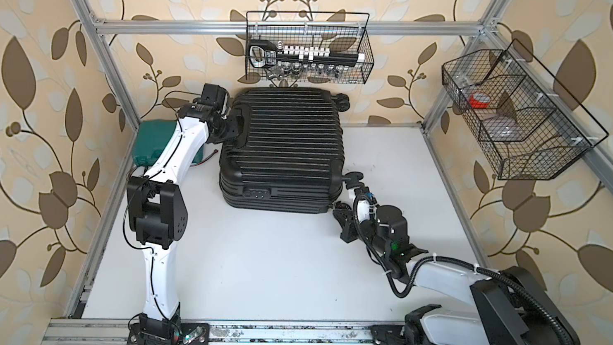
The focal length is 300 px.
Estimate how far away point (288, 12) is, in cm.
92.4
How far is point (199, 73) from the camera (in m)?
1.090
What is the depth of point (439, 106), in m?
1.178
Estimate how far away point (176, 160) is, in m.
0.590
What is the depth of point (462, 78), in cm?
88.7
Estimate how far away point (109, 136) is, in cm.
109.4
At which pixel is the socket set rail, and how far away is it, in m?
(310, 57), 0.828 m
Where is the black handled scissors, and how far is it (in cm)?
(259, 57), 88.2 cm
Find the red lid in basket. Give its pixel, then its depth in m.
(480, 100), 0.826 m
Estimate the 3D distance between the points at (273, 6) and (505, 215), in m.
0.907
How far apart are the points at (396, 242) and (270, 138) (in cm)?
43.4
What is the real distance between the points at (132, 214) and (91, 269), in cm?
49.9
